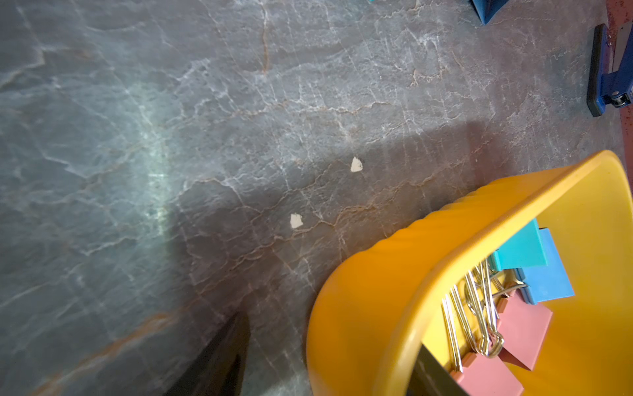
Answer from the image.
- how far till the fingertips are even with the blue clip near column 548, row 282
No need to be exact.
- 6 cm in the pointing direction.
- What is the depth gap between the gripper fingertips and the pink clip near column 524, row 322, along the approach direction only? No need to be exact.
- The pink clip near column 524, row 322: 5 cm.
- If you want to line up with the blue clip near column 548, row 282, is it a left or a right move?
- For the blue clip near column 548, row 282, it's right.
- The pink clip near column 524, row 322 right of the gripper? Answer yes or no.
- yes
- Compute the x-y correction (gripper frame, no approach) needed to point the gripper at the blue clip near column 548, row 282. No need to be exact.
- It's 17 cm right and 4 cm down.
